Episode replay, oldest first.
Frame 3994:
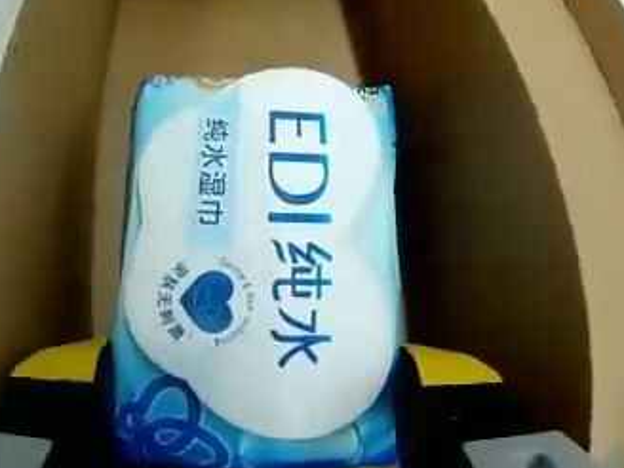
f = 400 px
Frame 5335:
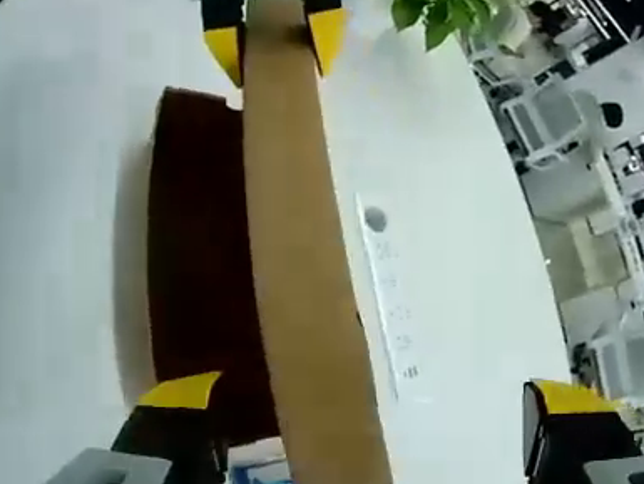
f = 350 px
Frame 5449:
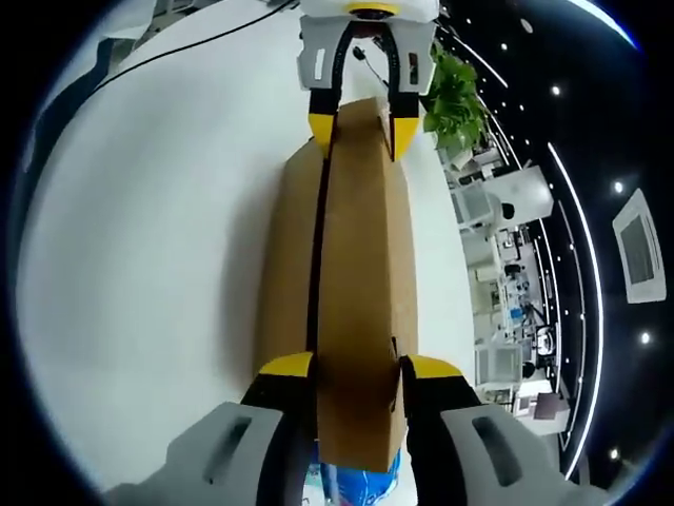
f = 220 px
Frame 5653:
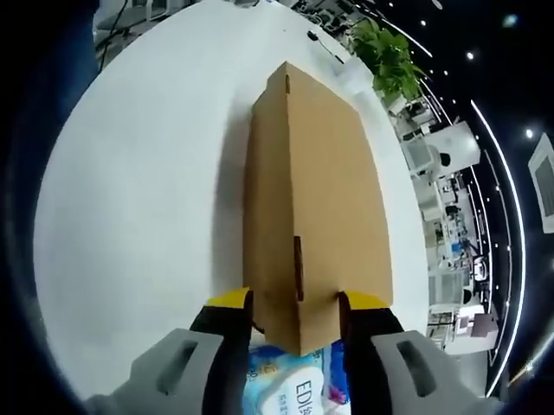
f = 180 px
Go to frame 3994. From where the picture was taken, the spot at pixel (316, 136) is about 11 cm away.
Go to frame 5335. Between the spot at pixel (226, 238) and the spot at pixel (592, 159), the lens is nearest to the spot at pixel (226, 238).
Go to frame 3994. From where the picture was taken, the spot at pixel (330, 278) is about 11 cm away.
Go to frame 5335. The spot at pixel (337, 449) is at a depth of 12 cm.
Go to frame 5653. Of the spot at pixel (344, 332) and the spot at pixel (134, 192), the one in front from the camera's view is the spot at pixel (344, 332).
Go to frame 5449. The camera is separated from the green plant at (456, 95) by 43 cm.
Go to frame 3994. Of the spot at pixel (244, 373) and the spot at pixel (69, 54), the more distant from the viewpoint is the spot at pixel (69, 54).
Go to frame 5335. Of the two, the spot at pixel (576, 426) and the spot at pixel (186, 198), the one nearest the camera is the spot at pixel (576, 426).
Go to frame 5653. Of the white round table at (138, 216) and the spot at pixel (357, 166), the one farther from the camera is the spot at pixel (357, 166).
